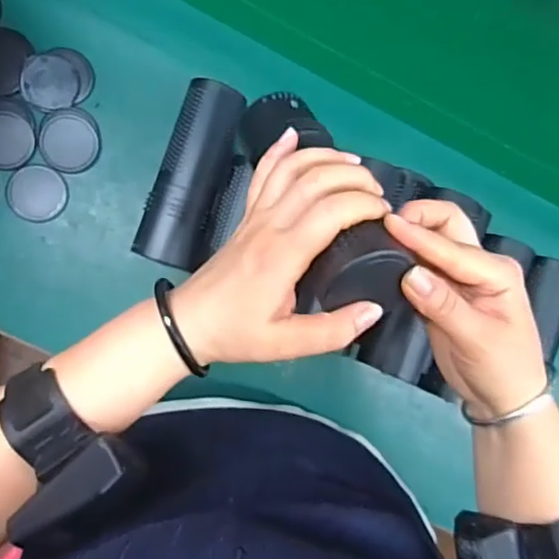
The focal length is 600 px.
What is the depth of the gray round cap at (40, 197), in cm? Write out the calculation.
Opposite edges: (5, 193), (68, 193)
Physical size ≈ 5.6 cm
Size in the image = 68 − 5 = 63 px
Distance = focal length × physical size / size in the image = 600 × 5.6 / 63 = 53.3 cm
